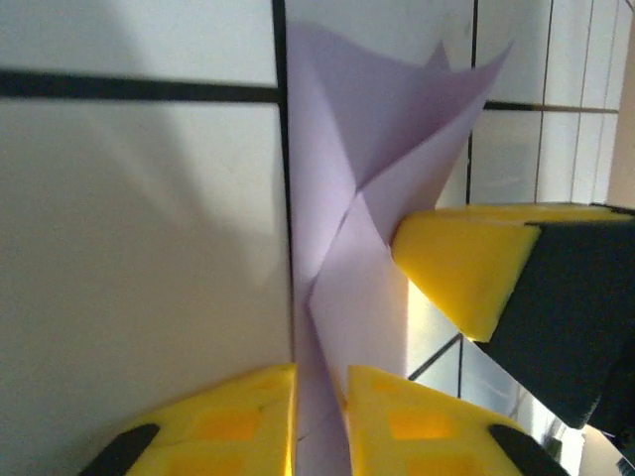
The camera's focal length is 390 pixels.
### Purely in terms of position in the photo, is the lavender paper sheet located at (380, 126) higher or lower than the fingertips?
Higher.

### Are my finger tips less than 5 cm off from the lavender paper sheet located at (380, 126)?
No.

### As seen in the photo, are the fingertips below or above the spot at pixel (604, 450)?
Above.

